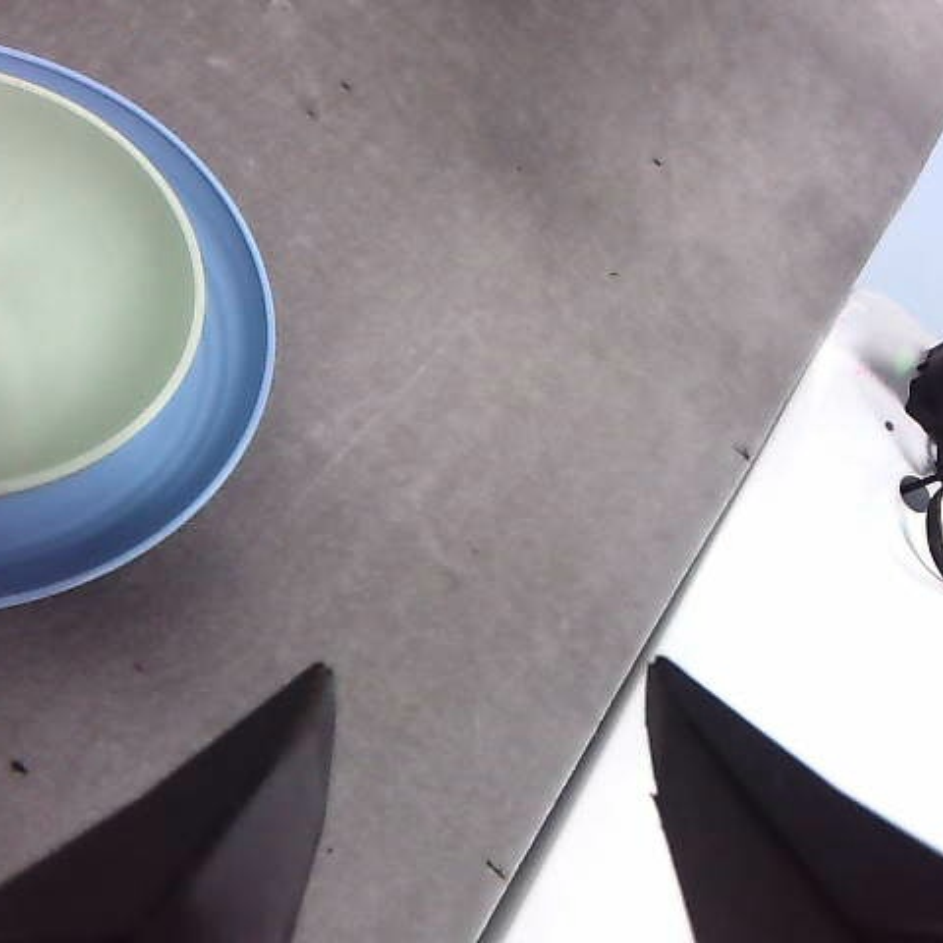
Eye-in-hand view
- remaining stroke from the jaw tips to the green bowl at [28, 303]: 17.8 centimeters
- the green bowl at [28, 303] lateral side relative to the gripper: Left
